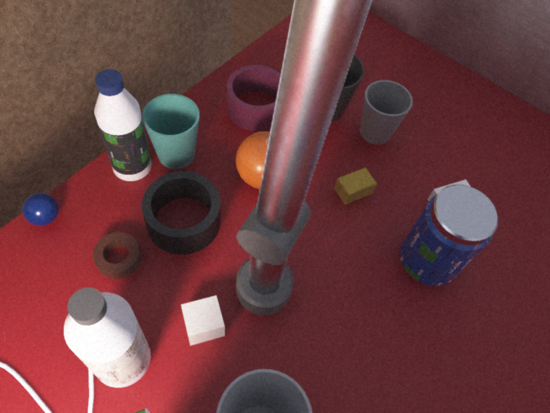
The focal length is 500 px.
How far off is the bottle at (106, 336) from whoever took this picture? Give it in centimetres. 45.1 cm
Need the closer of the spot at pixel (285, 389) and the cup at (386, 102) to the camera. The spot at pixel (285, 389)
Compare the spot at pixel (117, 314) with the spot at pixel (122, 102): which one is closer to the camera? The spot at pixel (117, 314)
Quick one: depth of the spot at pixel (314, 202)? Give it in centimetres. 71.2 cm
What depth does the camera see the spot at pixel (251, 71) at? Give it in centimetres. 77.8 cm
